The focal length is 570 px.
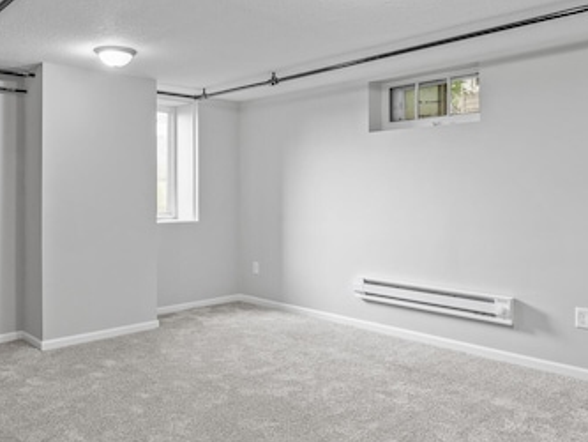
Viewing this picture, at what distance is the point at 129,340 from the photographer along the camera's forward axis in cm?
461

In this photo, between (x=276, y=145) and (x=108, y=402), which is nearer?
(x=108, y=402)

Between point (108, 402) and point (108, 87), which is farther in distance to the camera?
point (108, 87)

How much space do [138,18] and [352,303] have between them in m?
3.21

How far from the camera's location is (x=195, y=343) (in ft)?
14.9

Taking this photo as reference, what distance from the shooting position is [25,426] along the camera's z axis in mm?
2869

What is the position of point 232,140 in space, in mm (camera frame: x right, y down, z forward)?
(-697, -887, 6176)

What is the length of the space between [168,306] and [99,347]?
4.35 ft

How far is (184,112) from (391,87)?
214 centimetres

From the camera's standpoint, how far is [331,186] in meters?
5.43

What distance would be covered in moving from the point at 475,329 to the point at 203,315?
2.50 m

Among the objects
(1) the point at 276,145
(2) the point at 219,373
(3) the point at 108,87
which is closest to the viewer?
(2) the point at 219,373

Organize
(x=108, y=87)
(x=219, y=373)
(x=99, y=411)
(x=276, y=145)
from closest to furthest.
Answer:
1. (x=99, y=411)
2. (x=219, y=373)
3. (x=108, y=87)
4. (x=276, y=145)

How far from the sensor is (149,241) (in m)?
5.00

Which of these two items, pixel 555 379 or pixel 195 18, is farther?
pixel 555 379

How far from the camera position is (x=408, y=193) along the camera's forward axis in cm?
488

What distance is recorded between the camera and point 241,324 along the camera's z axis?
524 cm

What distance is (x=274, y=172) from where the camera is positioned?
5.92 metres

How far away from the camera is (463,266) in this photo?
4.57m

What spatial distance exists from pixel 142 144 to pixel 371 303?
248 cm

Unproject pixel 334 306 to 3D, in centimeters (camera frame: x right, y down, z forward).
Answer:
(36, 81, 547)

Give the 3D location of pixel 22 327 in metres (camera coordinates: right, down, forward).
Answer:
(-2.28, 0.90, 4.55)

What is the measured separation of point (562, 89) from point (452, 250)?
1.39 m
